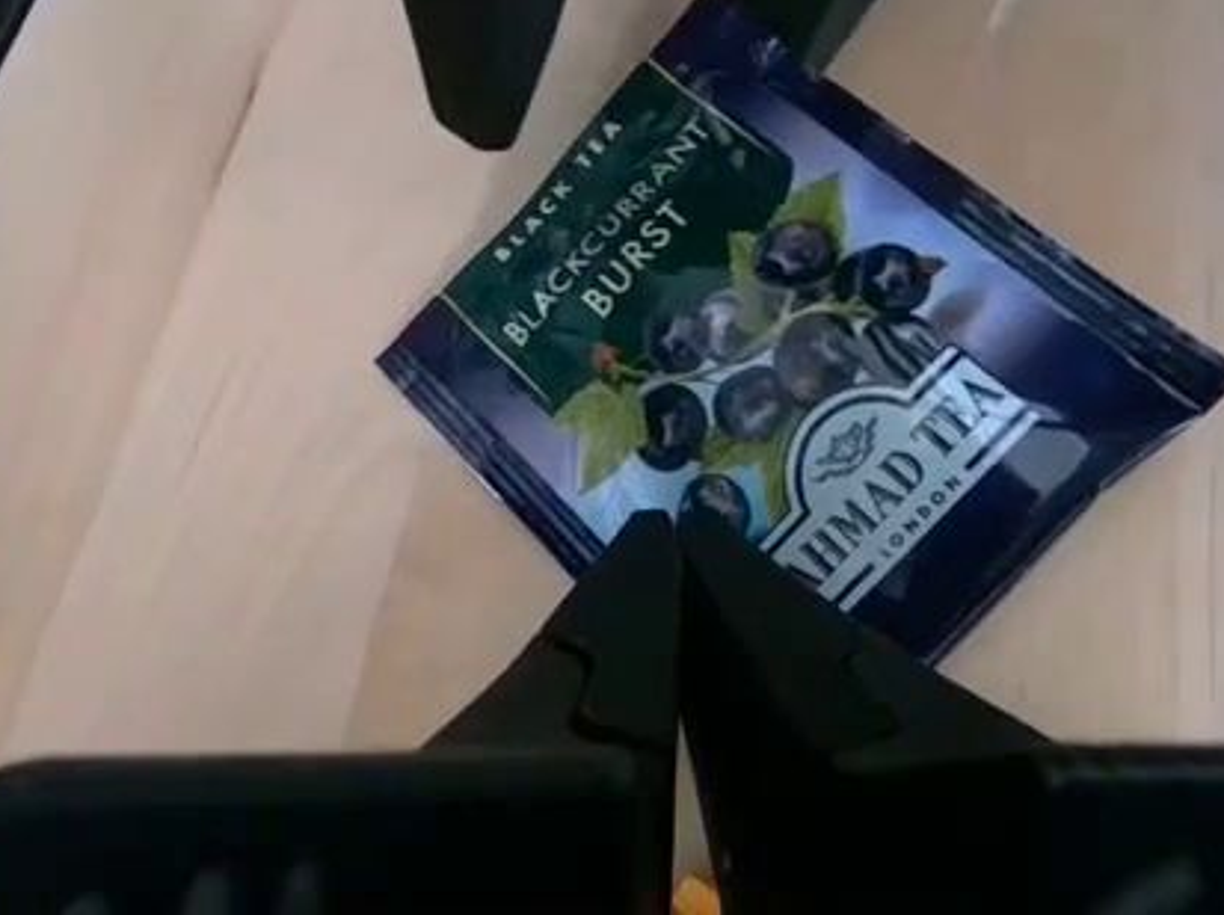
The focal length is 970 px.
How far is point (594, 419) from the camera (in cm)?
11.3
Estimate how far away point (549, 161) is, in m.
0.13
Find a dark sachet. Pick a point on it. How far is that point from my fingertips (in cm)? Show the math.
Where the fingertips would meet: at (684, 547), depth ≈ 10.9 cm
Dark sachet: at (766, 336), depth ≈ 11.3 cm
Ahead = object depth - fingertip depth = 11.3 - 10.9 = 0.4 cm
Right of the fingertips ≈ 1.0 cm
Down from the fingertips ≈ -2.4 cm
Distance = sqrt(ahead^2 + right^2 + down^2) = sqrt(0.4^2 + 1.0^2 + (-2.4)^2) = 2.6 cm
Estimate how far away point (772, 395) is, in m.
0.11
